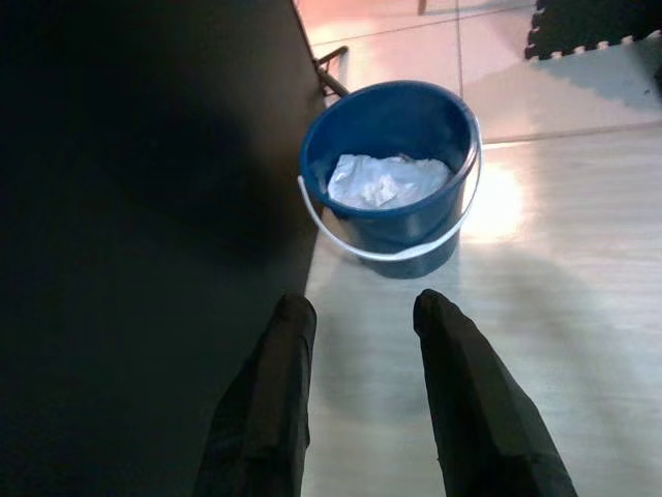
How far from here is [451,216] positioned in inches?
26.28

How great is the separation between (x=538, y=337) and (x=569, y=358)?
0.06 m

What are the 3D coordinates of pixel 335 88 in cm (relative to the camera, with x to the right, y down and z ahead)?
(-0.1, -41.6, 112.4)

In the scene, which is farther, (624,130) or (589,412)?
(624,130)

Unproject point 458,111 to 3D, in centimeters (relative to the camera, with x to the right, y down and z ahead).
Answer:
(19.8, -21.6, 68.4)

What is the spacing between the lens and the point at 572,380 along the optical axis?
677 millimetres

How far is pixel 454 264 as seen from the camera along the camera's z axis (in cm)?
83.7

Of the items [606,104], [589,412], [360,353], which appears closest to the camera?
[589,412]

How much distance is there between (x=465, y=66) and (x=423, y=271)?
61.7 centimetres

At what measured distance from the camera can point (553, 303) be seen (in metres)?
0.75

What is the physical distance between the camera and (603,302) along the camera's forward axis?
72.4 cm

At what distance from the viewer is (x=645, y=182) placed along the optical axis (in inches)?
31.98

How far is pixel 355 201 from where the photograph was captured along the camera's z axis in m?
0.79

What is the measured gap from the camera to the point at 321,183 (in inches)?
29.59

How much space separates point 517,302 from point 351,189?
367 millimetres

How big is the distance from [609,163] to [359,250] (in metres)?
0.56

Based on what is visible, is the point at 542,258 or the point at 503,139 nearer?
the point at 542,258

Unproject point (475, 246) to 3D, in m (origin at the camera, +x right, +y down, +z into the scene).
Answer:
(0.277, 0.004, 0.843)

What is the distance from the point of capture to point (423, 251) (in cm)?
70.6

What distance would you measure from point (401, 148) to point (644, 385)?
572 mm

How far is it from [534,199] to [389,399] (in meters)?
0.49

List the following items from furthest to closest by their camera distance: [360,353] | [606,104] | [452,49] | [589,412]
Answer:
[452,49], [606,104], [360,353], [589,412]

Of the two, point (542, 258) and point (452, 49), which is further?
point (452, 49)
